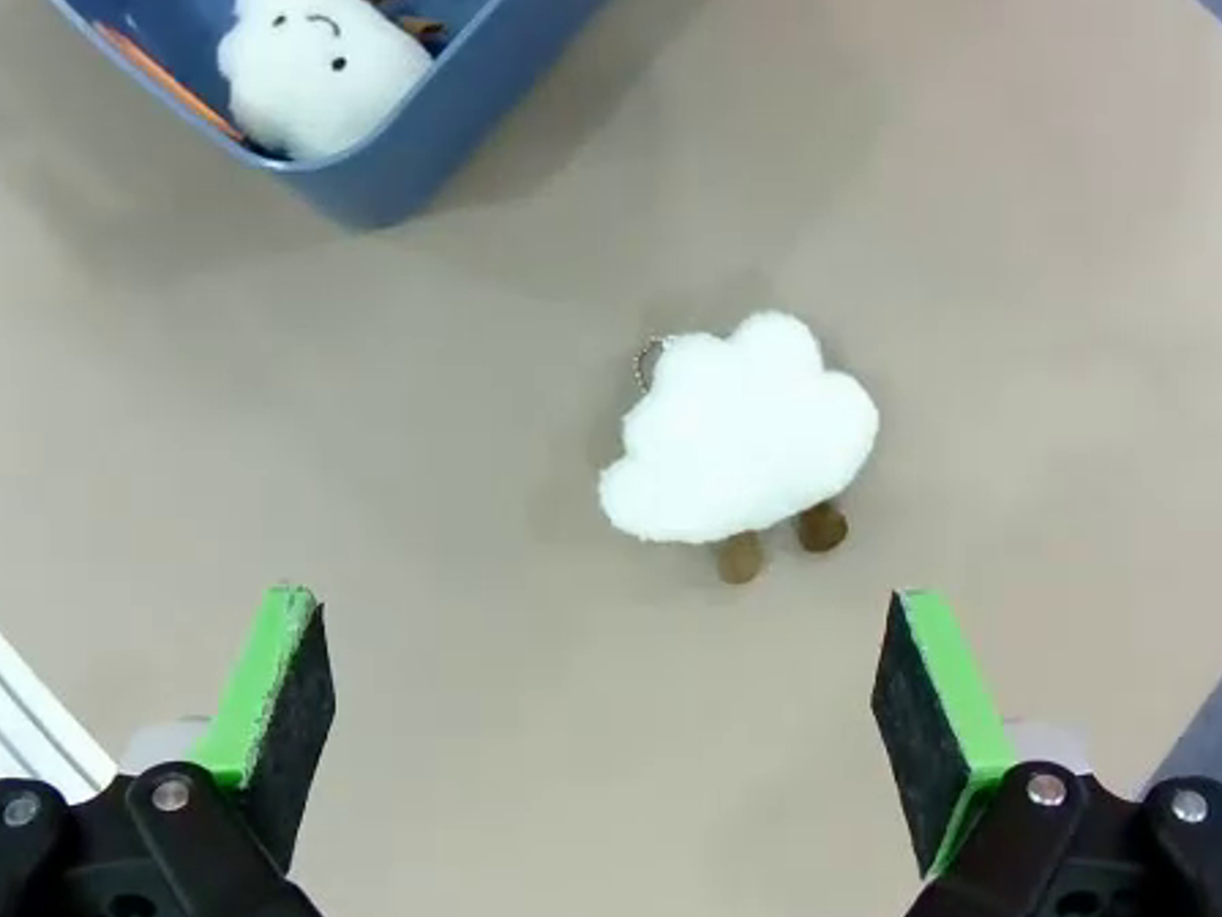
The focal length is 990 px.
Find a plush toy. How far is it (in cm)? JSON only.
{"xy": [746, 438], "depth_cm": 34.6}
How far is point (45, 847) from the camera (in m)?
0.081
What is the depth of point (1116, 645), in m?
0.362
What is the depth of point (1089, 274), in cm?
38.6
